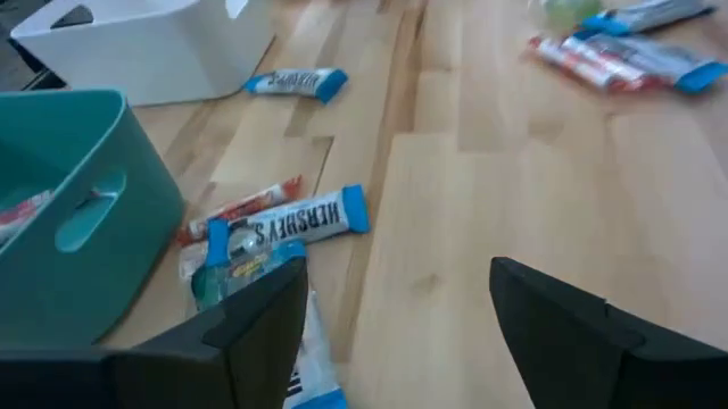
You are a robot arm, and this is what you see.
Along the camera's viewing axis, the spot at <239, 130> is 0.297 m out.
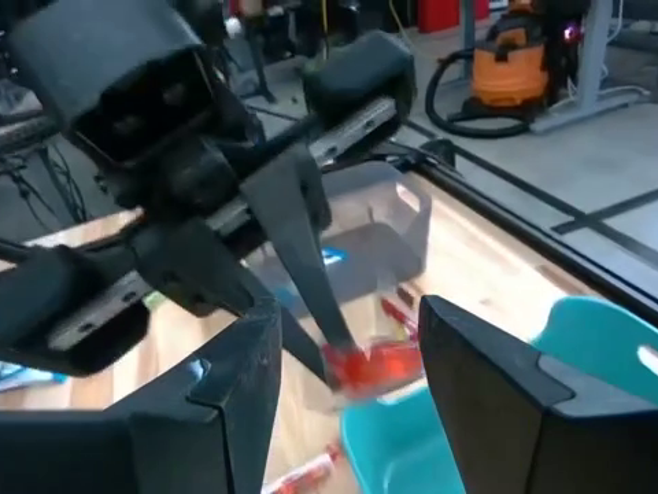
Along the camera's viewing axis, the spot at <328, 253> is 0.528 m out.
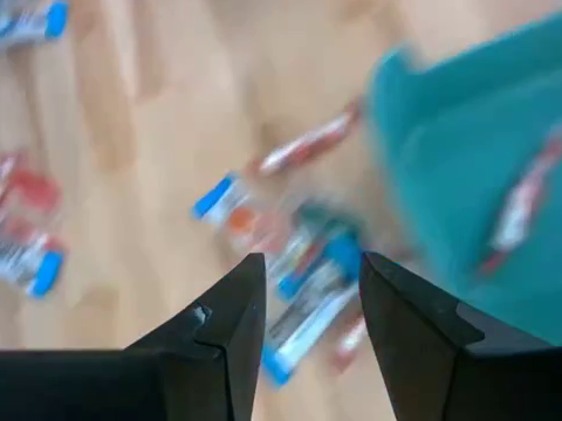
Along the camera's viewing axis, the spot at <98, 118> is 0.321 m out.
